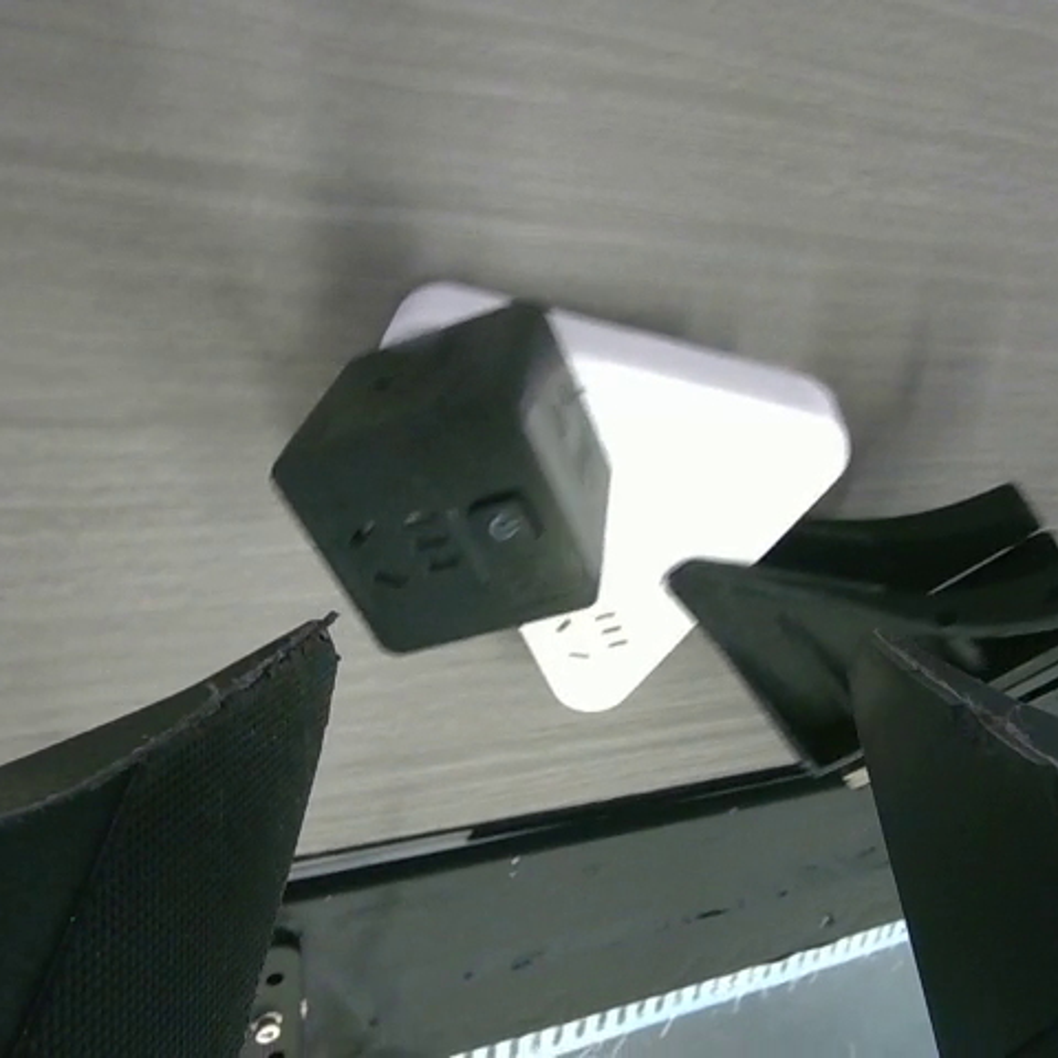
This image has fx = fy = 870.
true width of the black cube-shaped plug located at 444,474: 3.0 inches
depth of the black cube-shaped plug located at 444,474: 7.3 inches
distance between the black cube-shaped plug located at 444,474 and the white socket block located at 721,441: 3.6 inches
